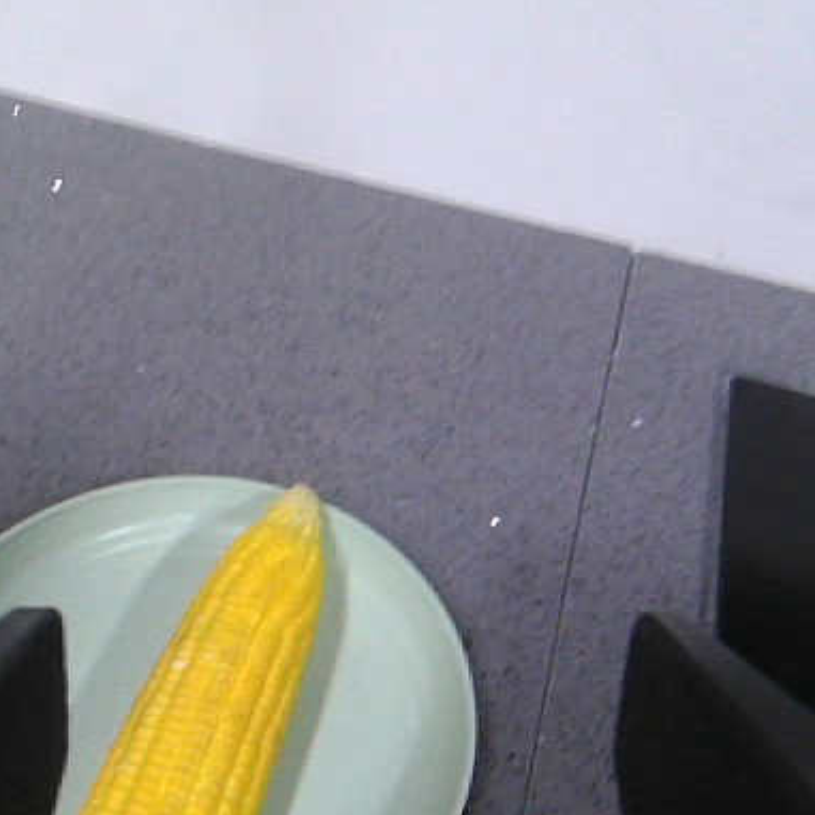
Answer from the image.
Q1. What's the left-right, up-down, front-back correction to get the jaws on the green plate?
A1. 8 millimeters right / 168 millimeters down / 192 millimeters forward

